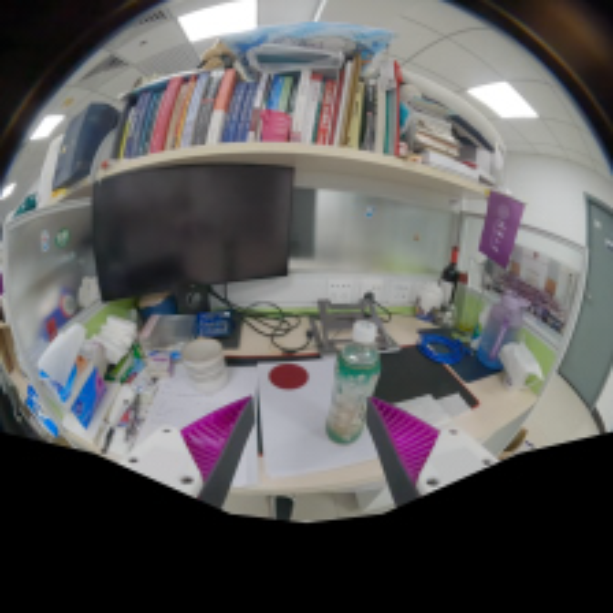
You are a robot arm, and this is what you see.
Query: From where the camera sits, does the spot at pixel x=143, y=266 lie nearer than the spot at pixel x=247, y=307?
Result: yes
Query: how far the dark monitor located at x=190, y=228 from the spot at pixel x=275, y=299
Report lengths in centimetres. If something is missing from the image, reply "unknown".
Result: 35.7 cm
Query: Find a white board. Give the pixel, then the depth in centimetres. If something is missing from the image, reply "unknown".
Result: x=285, y=431, 38.0 cm
